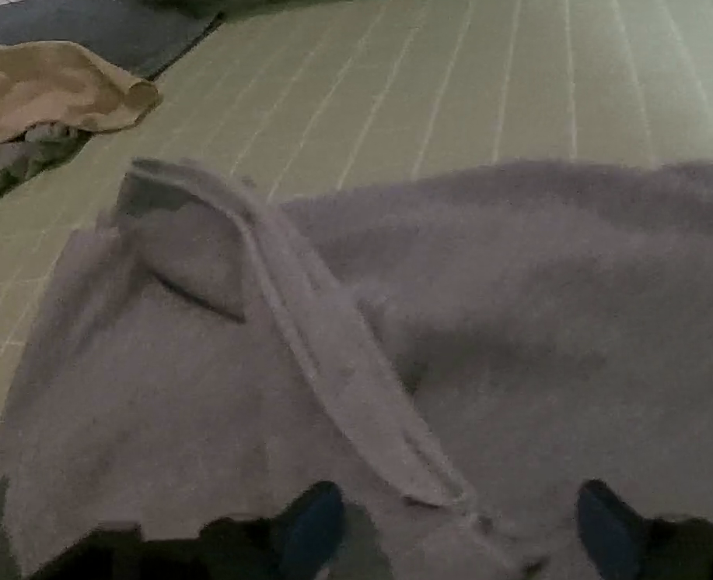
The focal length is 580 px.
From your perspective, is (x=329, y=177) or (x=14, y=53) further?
(x=14, y=53)

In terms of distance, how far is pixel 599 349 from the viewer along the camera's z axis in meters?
0.168

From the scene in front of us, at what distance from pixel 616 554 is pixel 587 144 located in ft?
0.724

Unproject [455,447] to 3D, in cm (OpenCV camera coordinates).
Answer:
(2.7, 4.5, 15.9)

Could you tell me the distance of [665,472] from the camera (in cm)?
14.1

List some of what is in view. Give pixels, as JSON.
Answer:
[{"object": "folded hem strip", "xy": [342, 370]}]

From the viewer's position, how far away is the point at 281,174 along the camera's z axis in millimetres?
311

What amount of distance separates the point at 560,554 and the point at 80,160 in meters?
0.444

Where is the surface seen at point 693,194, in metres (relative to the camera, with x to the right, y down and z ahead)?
(0.127, -0.040, 0.195)

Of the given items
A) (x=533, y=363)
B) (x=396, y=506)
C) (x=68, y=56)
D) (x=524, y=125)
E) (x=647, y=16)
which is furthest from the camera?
(x=68, y=56)

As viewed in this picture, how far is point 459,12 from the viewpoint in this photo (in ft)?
1.328

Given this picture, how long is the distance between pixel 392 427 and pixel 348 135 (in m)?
0.207

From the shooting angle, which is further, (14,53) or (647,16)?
(14,53)

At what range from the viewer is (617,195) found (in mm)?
205

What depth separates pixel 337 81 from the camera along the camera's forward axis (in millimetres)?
371

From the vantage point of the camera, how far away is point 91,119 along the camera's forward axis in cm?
43.9

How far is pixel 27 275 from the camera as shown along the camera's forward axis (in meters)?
0.338

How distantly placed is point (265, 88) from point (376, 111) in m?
0.109
